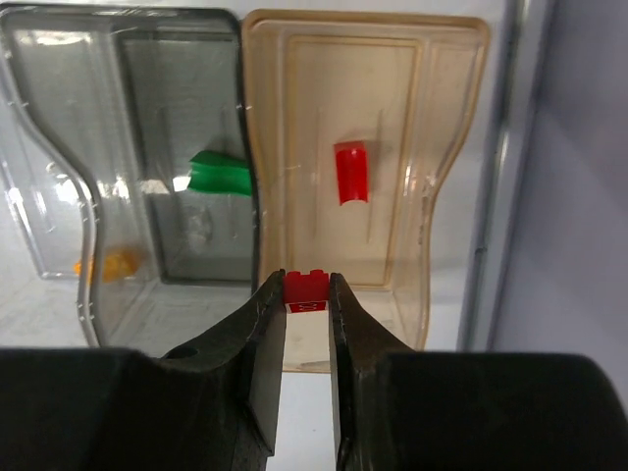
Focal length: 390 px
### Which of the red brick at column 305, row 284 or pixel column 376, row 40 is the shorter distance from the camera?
the red brick at column 305, row 284

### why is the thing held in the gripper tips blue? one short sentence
it isn't blue, the piece in the gripper is red.

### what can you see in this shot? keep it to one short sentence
a black gripper holding a small red block above see-through containers with green, red and orange pieces in them.

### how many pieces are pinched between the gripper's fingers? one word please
one

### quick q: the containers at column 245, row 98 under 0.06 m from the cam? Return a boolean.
false

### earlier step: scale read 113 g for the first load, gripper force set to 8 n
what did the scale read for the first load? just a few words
it read 113 g

